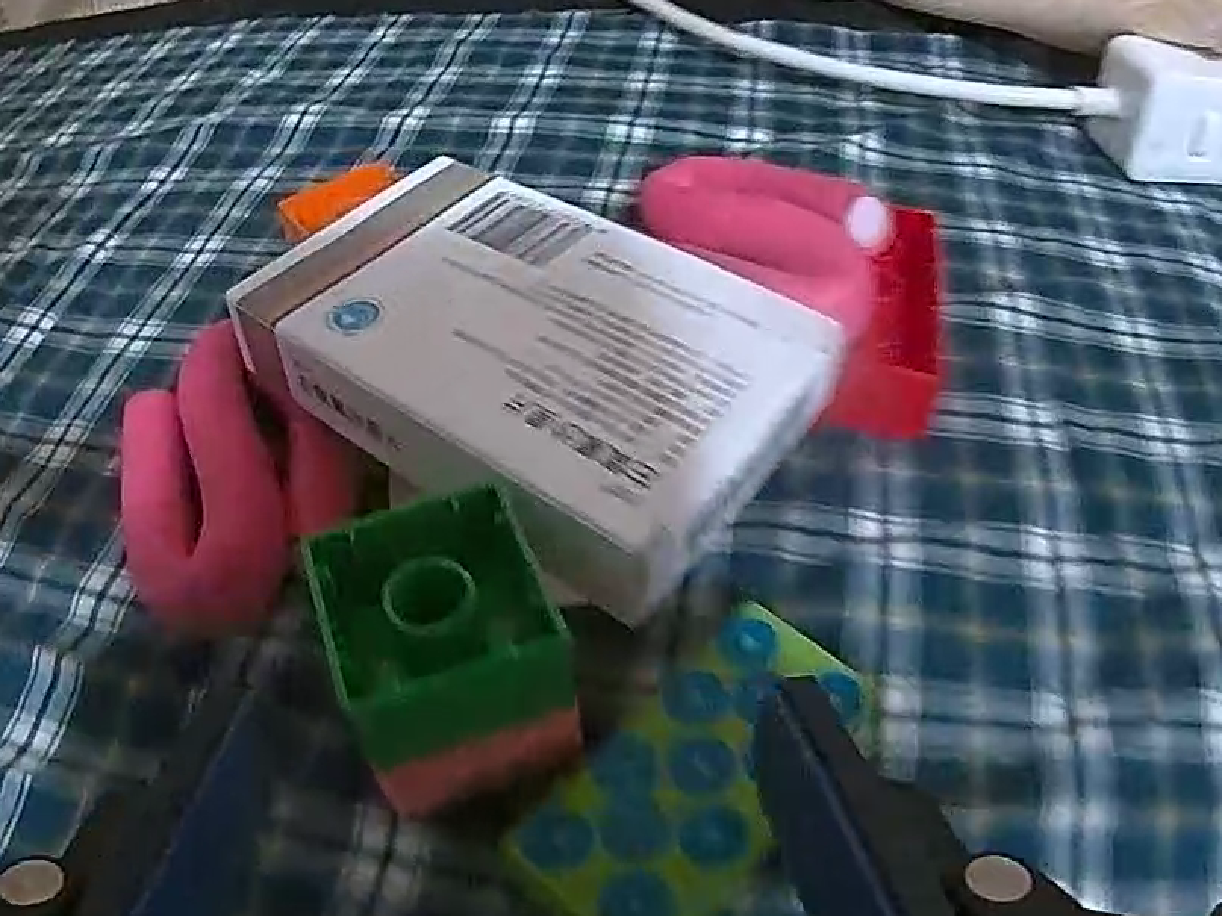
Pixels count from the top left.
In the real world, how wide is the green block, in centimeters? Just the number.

3.1

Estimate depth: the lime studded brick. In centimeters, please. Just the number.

12.9

